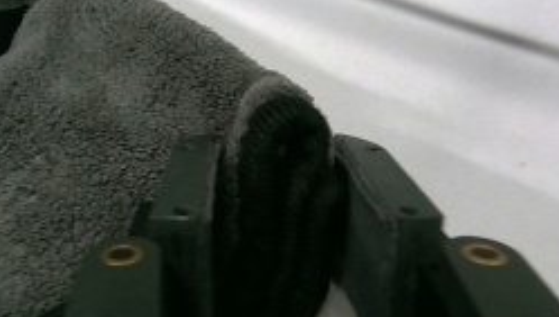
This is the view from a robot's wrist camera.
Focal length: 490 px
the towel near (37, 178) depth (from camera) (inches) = 4.0
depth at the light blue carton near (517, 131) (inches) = Light blue carton not visible
